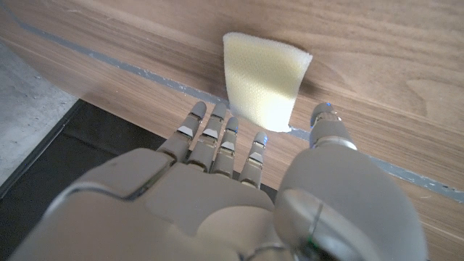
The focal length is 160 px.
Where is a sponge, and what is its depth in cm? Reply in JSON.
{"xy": [264, 80], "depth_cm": 14.4}
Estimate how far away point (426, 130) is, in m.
0.138
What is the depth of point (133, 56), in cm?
22.9
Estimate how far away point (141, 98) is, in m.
0.330
